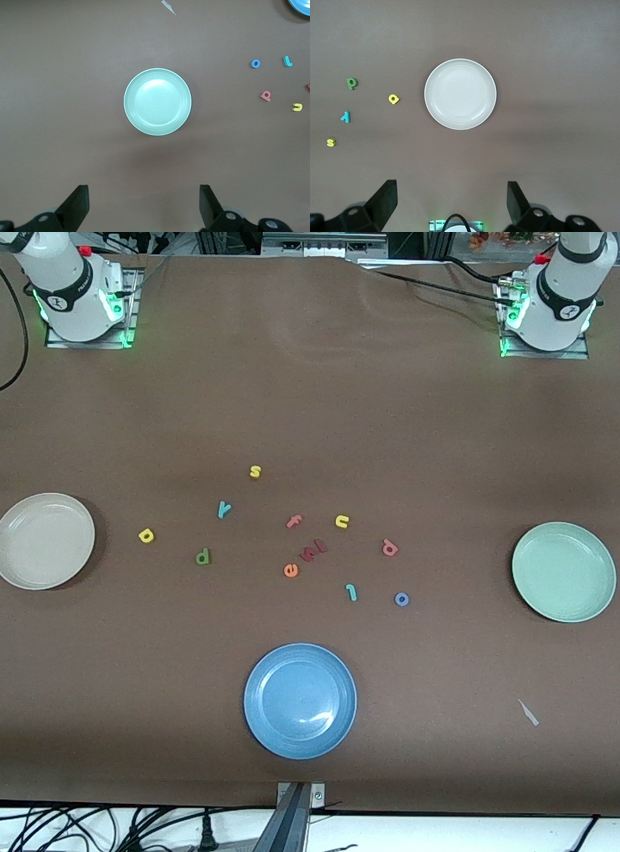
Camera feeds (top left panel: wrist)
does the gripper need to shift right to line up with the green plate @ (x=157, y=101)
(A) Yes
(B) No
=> A
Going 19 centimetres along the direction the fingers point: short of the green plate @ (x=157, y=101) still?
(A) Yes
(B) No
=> A
